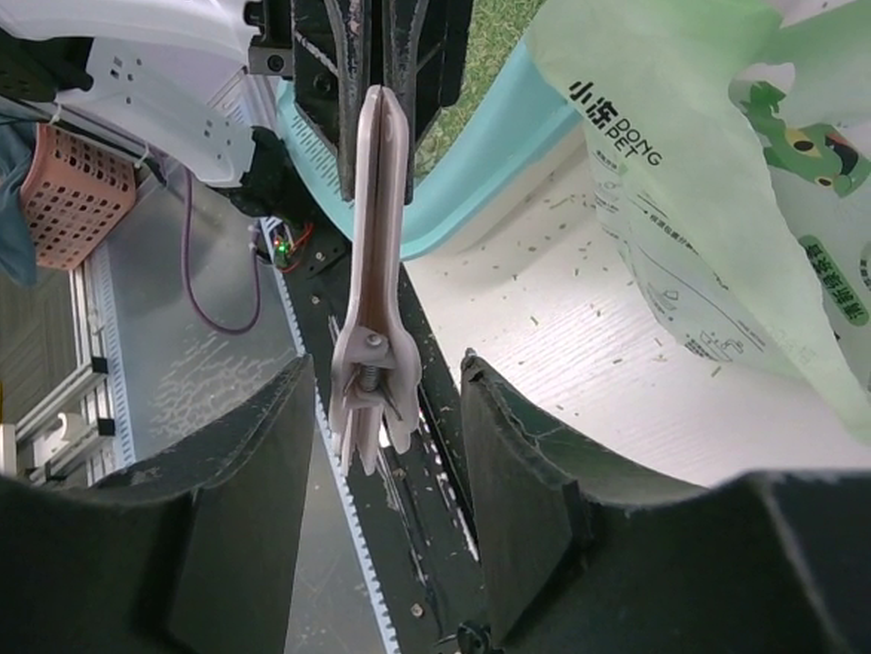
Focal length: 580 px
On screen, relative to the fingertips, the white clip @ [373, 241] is higher.
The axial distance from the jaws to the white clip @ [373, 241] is 22 millimetres.
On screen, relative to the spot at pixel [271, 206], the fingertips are lower.
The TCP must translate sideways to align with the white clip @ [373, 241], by 3 millimetres to the left.
